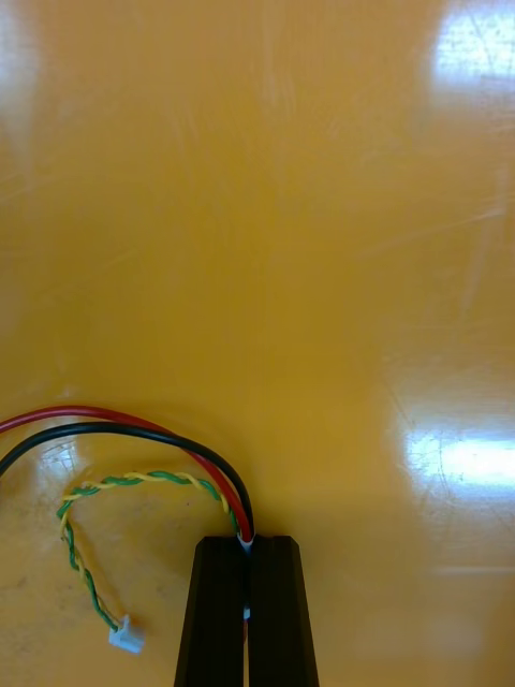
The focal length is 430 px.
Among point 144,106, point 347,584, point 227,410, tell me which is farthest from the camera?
point 347,584

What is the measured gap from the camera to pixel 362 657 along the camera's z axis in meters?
0.116

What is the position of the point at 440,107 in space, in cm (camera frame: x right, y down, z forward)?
(3.0, -3.7, 6.6)

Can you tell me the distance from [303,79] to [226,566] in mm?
93

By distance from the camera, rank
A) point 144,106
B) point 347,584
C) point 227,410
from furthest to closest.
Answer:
1. point 347,584
2. point 227,410
3. point 144,106

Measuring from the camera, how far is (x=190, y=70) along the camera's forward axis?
62mm

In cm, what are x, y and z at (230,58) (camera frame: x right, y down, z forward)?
(-0.3, -4.2, 6.2)

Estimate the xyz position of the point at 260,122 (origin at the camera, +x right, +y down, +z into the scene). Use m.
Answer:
(0.002, -0.034, 0.065)

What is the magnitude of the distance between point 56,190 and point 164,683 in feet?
0.429

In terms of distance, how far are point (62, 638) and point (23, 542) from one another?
3.4 centimetres

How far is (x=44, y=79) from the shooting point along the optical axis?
0.062 metres

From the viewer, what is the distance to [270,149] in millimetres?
67

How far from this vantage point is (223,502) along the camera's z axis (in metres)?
0.093

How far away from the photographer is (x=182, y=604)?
0.106 metres

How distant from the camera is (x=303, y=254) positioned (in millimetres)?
74

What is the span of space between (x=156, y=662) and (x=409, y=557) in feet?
0.244

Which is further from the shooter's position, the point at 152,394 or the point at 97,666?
the point at 97,666

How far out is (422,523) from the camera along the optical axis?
9.8 centimetres

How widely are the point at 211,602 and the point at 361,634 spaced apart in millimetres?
56

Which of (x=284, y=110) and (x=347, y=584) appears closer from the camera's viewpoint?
(x=284, y=110)

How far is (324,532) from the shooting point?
98mm

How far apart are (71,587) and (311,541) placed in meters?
0.060

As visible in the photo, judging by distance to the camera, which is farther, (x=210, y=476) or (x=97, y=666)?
(x=97, y=666)
